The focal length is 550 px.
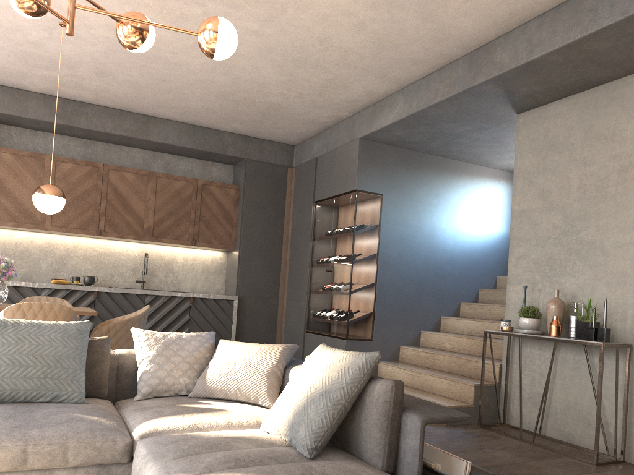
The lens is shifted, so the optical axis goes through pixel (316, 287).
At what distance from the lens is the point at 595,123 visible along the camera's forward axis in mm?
4186

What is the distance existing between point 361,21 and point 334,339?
3276 millimetres

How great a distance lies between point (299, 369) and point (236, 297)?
15.1 ft

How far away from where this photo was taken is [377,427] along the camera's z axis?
6.84 ft

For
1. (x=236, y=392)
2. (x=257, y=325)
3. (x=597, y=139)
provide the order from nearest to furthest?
1. (x=236, y=392)
2. (x=597, y=139)
3. (x=257, y=325)

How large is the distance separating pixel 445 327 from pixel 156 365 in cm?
408

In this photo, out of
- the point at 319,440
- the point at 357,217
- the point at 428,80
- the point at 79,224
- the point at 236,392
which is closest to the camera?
the point at 319,440

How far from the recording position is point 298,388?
7.61ft

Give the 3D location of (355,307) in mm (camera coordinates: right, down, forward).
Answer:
(419, 218, 5915)

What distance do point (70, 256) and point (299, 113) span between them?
326 cm

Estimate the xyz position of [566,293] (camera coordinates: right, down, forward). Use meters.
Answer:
(1.97, 0.05, 4.31)

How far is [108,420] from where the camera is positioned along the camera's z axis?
98.5 inches

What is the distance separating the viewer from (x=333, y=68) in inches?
193

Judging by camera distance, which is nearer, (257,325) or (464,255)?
(464,255)

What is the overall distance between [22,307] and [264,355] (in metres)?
1.68

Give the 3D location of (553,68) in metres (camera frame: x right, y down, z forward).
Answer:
(1.70, -1.58, 3.94)

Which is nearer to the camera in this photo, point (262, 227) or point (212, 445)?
point (212, 445)

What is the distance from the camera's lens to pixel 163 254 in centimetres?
715

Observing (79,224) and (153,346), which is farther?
(79,224)

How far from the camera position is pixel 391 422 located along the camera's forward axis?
81.6 inches

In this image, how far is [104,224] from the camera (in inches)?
256

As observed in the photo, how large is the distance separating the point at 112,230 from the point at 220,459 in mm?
5210

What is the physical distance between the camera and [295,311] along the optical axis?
7.01 meters
